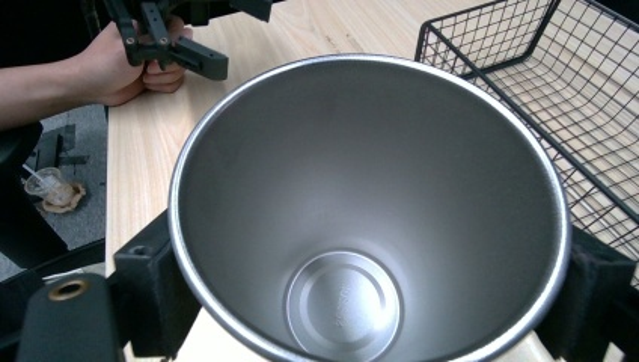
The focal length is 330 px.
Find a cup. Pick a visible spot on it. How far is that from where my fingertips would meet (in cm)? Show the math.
Where the fingertips would meet: at (345, 200), depth ≈ 11.2 cm
Cup: at (45, 184), depth ≈ 97.6 cm
Ahead = object depth - fingertip depth = 97.6 - 11.2 = 86.4 cm
Right of the fingertips ≈ -82.9 cm
Down from the fingertips ≈ 0.5 cm
Straight-line distance = sqrt(ahead^2 + right^2 + down^2) = sqrt(86.4^2 + (-82.9)^2 + 0.5^2) = 119.7 cm
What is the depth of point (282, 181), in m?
0.103
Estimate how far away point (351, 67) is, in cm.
8.9
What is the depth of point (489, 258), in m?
0.081
